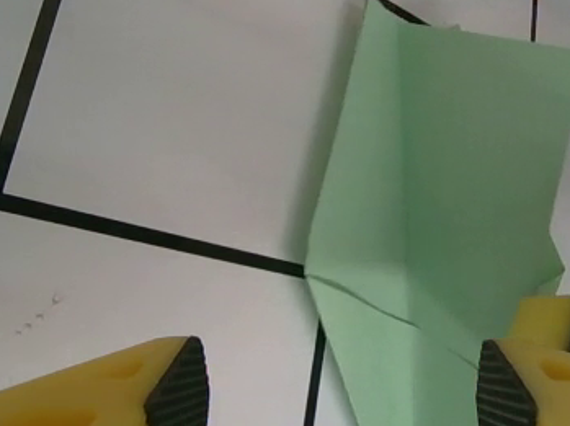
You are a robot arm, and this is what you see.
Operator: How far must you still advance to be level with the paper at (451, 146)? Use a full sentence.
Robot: Along the tool axis, the paper at (451, 146) sits beyond the tool tip by 4.9 inches.
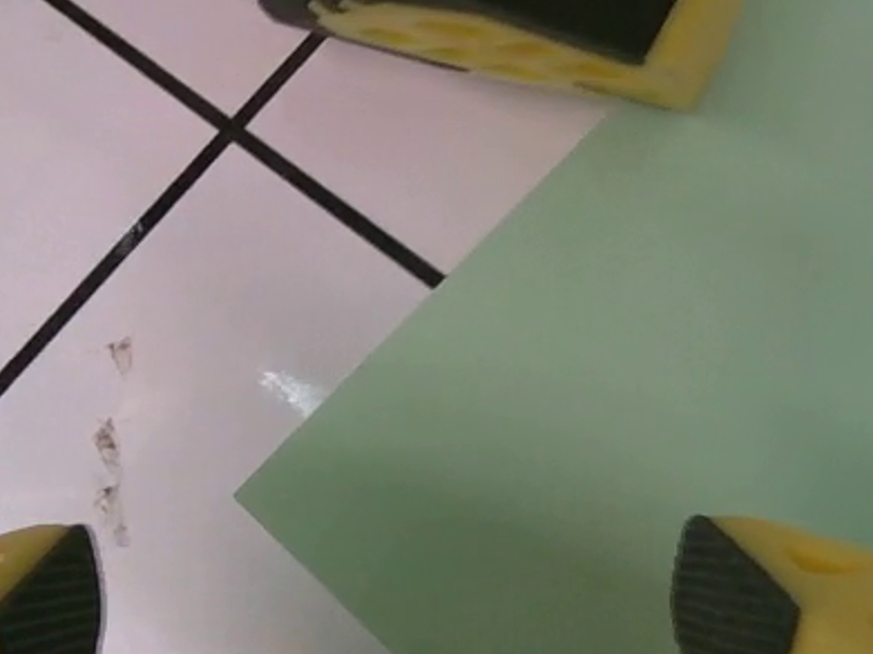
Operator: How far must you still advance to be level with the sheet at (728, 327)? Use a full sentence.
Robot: Along the tool axis, the sheet at (728, 327) sits beyond the tool tip by 2.7 inches.
